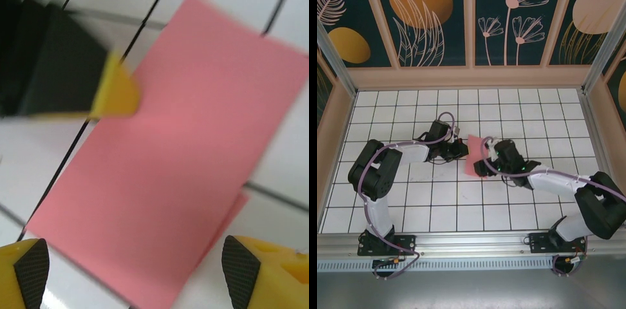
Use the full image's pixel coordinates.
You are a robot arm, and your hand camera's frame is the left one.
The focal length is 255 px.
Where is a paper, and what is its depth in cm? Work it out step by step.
Location: (182, 173)
Endpoints: (92, 274), (259, 37)
Apparent size = √((259 - 92)² + (274 - 37)²) = 290 px
Real size ≈ 20.9 cm
Depth = focal length · real size / apparent size = 255 · 20.9 / 290 = 18.4 cm
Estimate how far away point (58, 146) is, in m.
0.212
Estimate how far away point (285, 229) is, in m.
0.146
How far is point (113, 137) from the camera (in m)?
0.199
